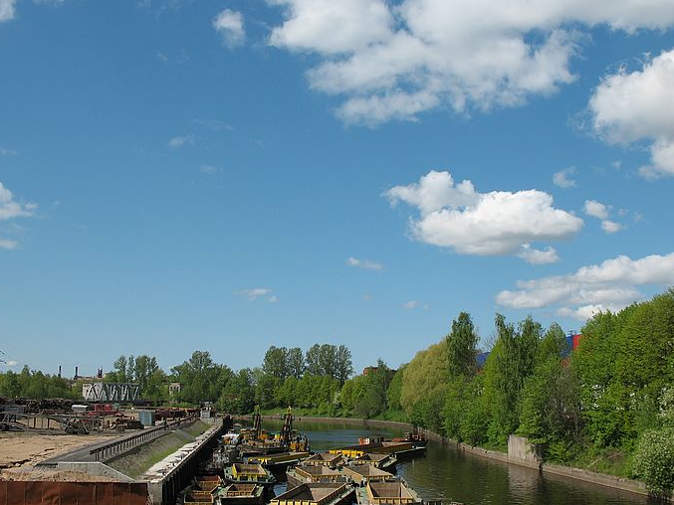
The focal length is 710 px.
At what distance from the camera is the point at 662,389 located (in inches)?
2580

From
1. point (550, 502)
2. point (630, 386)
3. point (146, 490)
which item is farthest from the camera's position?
point (630, 386)

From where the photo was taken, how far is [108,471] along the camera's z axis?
174ft

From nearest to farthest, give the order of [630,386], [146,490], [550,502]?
[146,490], [550,502], [630,386]

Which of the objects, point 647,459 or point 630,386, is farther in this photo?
point 630,386

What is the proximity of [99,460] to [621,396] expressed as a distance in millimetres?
50026

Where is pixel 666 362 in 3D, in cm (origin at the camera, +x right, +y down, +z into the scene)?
(3159, 1054, 6661)

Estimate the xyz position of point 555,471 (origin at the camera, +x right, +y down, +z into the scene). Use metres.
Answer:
(24.37, 24.53, 77.89)

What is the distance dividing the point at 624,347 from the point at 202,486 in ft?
144

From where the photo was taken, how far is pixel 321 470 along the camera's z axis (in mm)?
75474

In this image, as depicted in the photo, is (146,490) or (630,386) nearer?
(146,490)

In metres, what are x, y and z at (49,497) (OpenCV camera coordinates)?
(-18.73, 16.01, 46.60)

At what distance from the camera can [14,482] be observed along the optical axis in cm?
4682

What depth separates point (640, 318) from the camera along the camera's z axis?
2750 inches

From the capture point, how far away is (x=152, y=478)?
186 ft

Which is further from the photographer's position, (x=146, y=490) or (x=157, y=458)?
(x=157, y=458)

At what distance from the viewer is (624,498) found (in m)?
59.5

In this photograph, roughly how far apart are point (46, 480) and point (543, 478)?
4983 cm

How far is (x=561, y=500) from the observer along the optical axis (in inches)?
2374

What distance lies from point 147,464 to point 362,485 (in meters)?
20.0

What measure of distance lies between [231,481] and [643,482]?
37.8 metres

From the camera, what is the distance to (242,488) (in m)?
62.6

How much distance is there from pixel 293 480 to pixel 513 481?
904 inches
